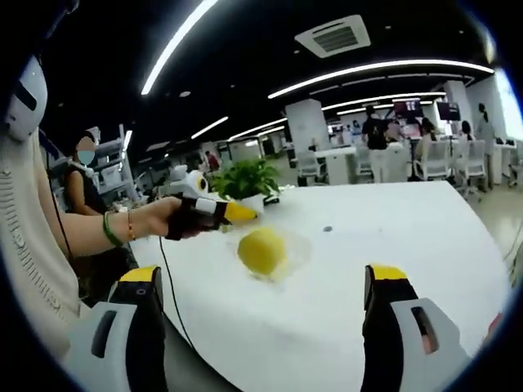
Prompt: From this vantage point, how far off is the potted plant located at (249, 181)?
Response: 87.6 centimeters or so.

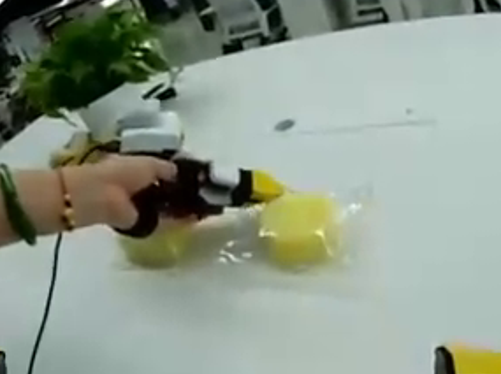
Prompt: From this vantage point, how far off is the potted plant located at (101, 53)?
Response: 76.6 centimeters or so.

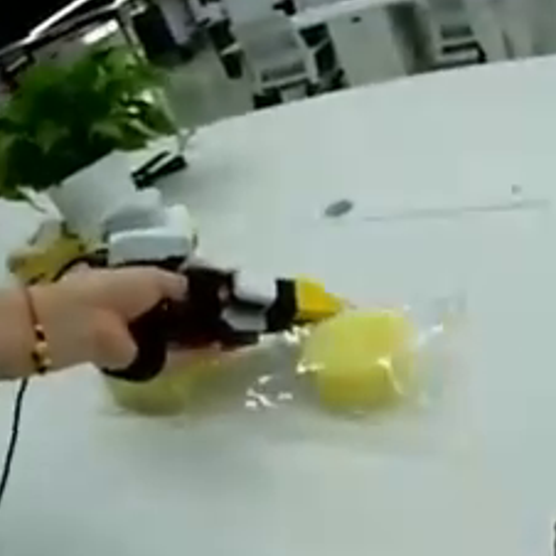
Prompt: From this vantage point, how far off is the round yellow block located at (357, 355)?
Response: 34.9 centimeters or so.

